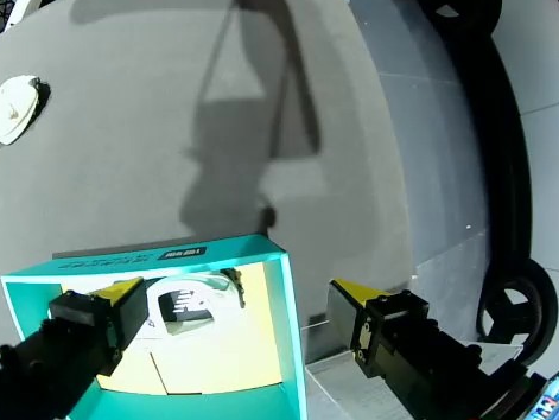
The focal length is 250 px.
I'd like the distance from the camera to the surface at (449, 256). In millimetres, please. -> Looks like 1475 millimetres.
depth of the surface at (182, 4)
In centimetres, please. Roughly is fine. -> Its depth is about 33 centimetres.
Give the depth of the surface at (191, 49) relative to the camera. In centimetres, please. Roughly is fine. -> 34 centimetres from the camera.
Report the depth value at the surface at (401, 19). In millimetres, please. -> About 1362 millimetres from the camera.
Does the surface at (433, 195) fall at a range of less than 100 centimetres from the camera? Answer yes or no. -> No.
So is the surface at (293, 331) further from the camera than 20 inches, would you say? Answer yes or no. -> No.
